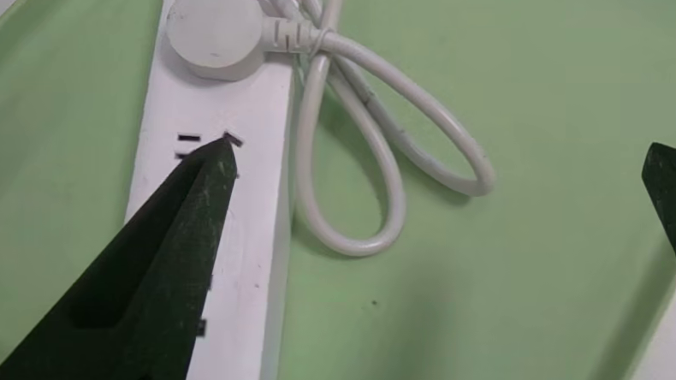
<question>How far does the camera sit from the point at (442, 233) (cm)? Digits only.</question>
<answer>20.5</answer>
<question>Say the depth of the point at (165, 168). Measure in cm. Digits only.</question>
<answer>18.7</answer>
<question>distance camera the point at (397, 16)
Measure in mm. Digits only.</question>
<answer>228</answer>
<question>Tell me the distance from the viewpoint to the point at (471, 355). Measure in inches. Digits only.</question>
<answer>7.6</answer>
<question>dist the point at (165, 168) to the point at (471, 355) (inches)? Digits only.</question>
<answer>4.8</answer>
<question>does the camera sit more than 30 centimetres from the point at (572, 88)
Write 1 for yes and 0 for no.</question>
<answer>0</answer>
